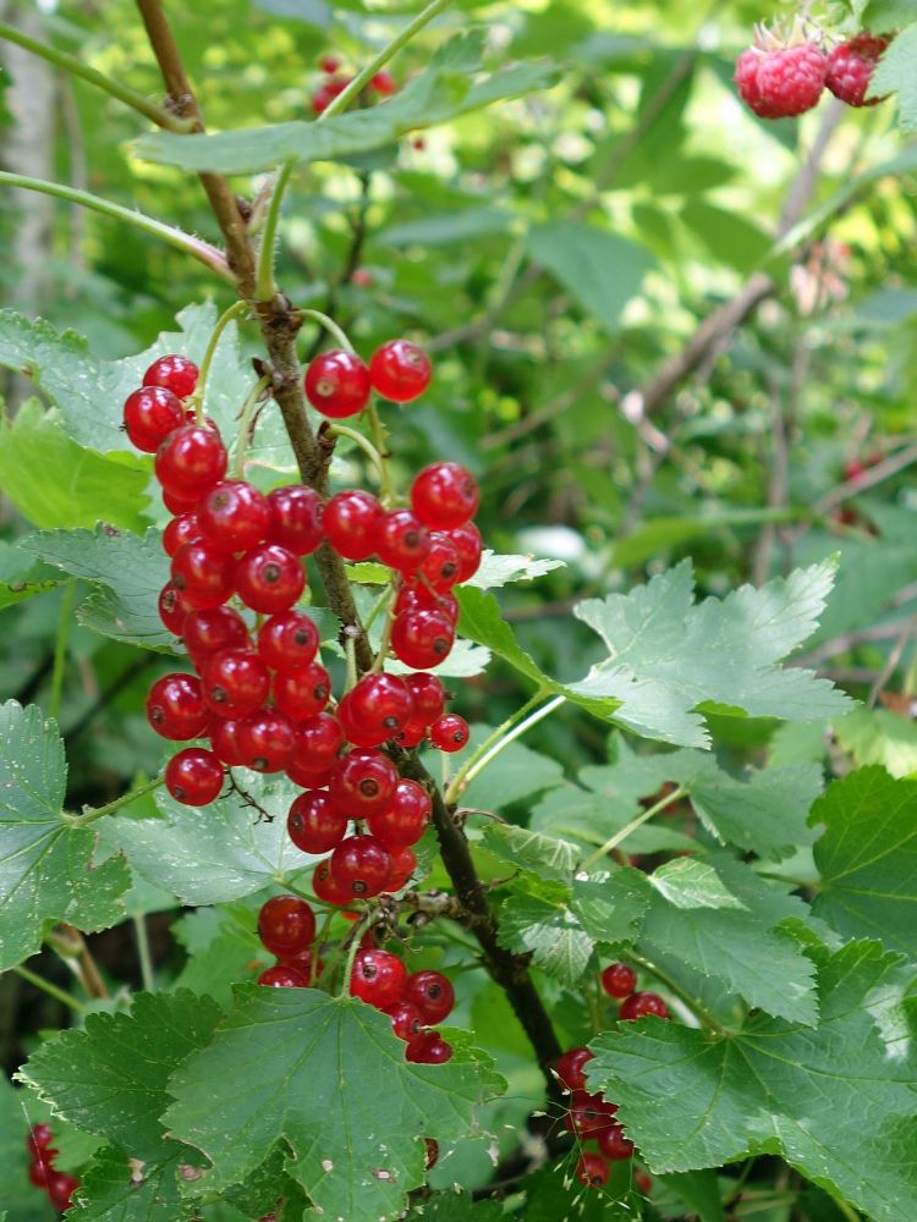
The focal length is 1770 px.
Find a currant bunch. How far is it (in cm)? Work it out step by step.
Location: (593, 1105)
Edges: (583, 1183), (625, 963)
Apparent size = √((625 − 583)² + (1183 − 963)²) = 224 px
Actual size ≈ 3.4 cm
Depth = focal length × actual size ÷ apparent size = 1770 × 3.4 ÷ 224 = 26.9 cm
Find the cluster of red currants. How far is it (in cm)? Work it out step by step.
Location: (281, 643)
Edges: (184, 359), (355, 897)
Apparent size = √((355 − 184)² + (897 − 359)²) = 565 px
Actual size ≈ 7.2 cm
Depth = focal length × actual size ÷ apparent size = 1770 × 7.2 ÷ 565 = 22.6 cm
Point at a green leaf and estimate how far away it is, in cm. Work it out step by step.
Location: (355, 127)
Edges: (142, 157), (553, 69)
Apparent size = √((553 − 142)² + (157 − 69)²) = 420 px
Actual size ≈ 4.8 cm
Depth = focal length × actual size ÷ apparent size = 1770 × 4.8 ÷ 420 = 20.2 cm
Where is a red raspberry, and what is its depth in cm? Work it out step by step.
Location: (781, 80)
Edges: (737, 86), (827, 72)
Apparent size = √((827 − 737)² + (86 − 72)²) = 91 px
Actual size ≈ 1.5 cm
Depth = focal length × actual size ÷ apparent size = 1770 × 1.5 ÷ 91 = 29.2 cm
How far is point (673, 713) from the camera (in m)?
0.253
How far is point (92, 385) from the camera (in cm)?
28.2
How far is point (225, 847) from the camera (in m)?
0.265
